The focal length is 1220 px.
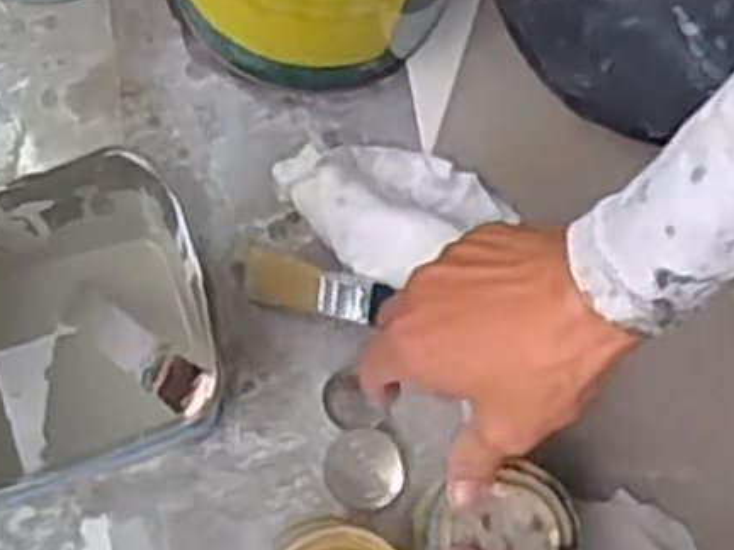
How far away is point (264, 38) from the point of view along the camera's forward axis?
0.634 meters

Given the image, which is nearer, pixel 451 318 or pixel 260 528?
pixel 451 318

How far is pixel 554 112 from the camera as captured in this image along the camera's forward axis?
67.3 centimetres

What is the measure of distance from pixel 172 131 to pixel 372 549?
24.8cm

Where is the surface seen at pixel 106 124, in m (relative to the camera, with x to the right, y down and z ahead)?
(-0.145, -0.083, 0.666)

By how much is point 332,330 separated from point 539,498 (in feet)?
0.462

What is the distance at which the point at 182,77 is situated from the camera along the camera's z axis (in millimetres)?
670

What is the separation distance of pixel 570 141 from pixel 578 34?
3.87 inches

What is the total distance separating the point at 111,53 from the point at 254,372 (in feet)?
0.639

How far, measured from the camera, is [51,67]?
0.668 metres

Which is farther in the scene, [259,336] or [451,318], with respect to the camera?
[259,336]

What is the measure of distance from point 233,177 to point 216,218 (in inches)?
0.96

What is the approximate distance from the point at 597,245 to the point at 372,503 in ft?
0.790

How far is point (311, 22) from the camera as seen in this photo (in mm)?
632

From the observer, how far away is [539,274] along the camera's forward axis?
488 millimetres

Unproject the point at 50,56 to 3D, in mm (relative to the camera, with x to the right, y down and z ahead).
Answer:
(-179, -122, 669)

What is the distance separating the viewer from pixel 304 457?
65.2 centimetres

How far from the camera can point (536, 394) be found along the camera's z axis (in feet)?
1.596

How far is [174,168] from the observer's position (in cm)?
66.5

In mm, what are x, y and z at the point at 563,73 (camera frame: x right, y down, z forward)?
(98, -101, 612)
